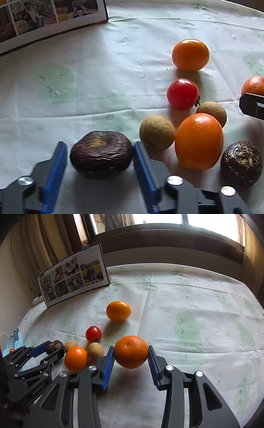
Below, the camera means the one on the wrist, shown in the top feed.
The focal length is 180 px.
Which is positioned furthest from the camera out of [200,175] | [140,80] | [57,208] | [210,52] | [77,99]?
[210,52]

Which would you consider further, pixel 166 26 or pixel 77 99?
pixel 166 26

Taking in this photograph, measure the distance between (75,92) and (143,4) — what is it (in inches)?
10.35

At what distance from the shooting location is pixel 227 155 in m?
0.12

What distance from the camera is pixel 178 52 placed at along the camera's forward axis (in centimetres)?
18.8

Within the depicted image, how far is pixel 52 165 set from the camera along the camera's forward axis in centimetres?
8.8

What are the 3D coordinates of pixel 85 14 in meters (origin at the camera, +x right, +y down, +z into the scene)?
(-0.069, -0.148, 0.255)

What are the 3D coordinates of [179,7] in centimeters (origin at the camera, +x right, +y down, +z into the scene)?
(10.7, -20.5, 33.6)

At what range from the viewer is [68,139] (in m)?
0.14

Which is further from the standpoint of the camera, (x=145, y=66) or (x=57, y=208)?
(x=145, y=66)

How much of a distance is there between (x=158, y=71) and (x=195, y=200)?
155mm

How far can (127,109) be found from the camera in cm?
16.3

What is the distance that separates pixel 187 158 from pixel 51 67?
0.17 metres

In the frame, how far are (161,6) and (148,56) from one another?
0.616 ft

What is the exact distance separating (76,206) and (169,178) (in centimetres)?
6.9

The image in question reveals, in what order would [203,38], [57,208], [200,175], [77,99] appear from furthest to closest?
[203,38] → [77,99] → [200,175] → [57,208]

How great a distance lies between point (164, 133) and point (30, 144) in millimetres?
108

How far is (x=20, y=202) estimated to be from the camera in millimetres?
56

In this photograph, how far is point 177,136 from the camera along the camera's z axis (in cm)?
12.6

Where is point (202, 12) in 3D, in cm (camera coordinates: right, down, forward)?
(15.8, -19.6, 33.4)

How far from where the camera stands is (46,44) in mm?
233

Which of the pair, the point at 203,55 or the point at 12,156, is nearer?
the point at 12,156

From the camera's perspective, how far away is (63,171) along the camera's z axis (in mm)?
102
